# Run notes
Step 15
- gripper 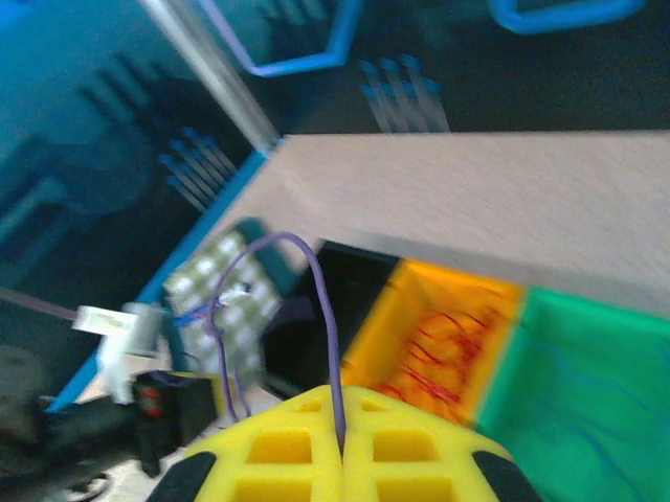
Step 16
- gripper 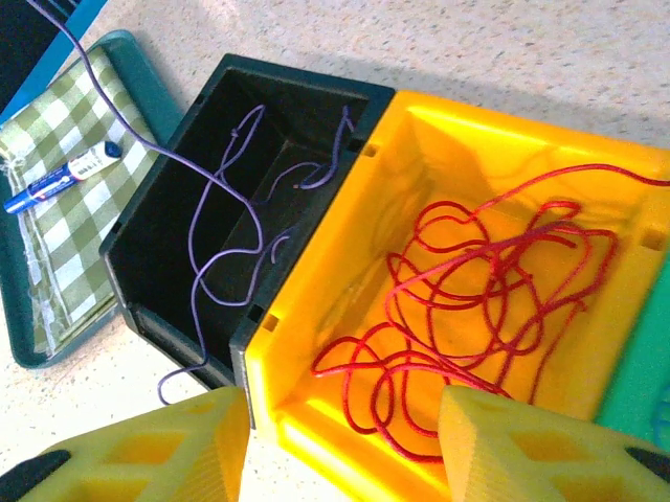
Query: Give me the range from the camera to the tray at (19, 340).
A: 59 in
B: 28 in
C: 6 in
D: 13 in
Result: D: 13 in
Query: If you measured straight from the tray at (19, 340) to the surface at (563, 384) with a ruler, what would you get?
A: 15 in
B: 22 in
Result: A: 15 in
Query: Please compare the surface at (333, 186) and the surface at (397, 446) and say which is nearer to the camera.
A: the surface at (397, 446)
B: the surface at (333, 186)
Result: A: the surface at (397, 446)
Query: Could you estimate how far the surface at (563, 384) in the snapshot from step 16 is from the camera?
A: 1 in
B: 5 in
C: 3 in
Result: B: 5 in
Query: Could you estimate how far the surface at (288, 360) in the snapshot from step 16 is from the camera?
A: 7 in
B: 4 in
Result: A: 7 in
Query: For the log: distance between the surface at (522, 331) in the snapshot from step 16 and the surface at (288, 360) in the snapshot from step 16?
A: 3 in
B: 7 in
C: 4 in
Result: C: 4 in
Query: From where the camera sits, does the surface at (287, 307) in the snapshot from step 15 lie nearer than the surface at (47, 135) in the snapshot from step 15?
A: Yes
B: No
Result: A: Yes
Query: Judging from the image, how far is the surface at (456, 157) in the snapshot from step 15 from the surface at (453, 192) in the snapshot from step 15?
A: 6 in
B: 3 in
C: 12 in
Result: B: 3 in
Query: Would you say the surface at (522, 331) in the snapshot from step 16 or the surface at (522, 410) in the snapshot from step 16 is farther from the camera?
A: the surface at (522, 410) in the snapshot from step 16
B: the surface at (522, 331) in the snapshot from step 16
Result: B: the surface at (522, 331) in the snapshot from step 16
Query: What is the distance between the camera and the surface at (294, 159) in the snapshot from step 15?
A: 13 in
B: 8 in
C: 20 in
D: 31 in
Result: D: 31 in
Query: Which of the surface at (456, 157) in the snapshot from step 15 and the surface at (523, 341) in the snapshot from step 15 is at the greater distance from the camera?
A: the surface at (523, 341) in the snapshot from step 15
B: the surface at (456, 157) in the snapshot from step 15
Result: B: the surface at (456, 157) in the snapshot from step 15
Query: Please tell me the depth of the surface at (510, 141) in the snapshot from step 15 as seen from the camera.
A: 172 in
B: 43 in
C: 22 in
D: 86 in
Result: C: 22 in
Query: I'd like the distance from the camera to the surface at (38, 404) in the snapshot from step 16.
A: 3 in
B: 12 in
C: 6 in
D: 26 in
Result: B: 12 in
